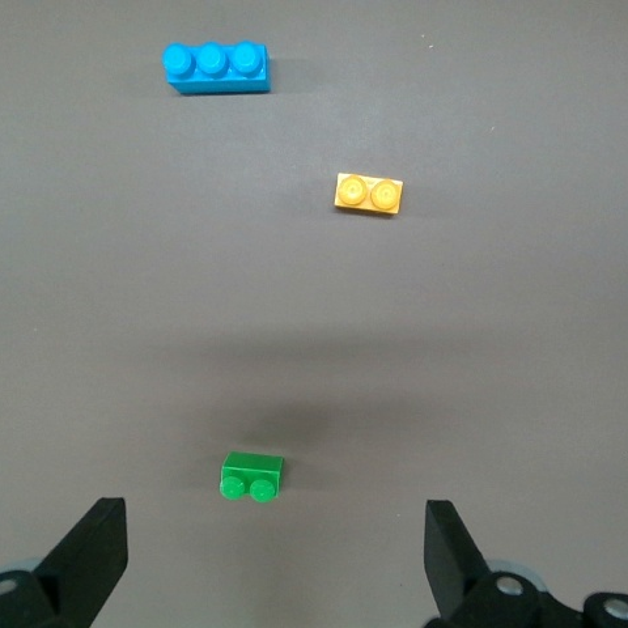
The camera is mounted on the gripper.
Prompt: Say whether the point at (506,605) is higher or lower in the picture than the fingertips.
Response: Lower

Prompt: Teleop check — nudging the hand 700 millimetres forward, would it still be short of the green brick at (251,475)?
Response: No

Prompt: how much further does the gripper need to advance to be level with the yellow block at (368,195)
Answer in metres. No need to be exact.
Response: Approx. 0.33 metres

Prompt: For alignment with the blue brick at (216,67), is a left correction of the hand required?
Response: Yes

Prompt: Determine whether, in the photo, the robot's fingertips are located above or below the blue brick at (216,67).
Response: Below

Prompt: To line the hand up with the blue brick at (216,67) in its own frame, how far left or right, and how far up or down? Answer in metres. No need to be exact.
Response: Left: 0.08 metres / up: 0.27 metres

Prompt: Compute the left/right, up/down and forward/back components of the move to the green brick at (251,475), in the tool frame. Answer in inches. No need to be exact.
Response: Left: 2 inches / down: 5 inches / forward: 15 inches

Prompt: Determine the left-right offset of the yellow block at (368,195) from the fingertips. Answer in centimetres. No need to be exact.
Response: Right: 6 centimetres

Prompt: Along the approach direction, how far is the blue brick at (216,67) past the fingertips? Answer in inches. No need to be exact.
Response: Approx. 13 inches

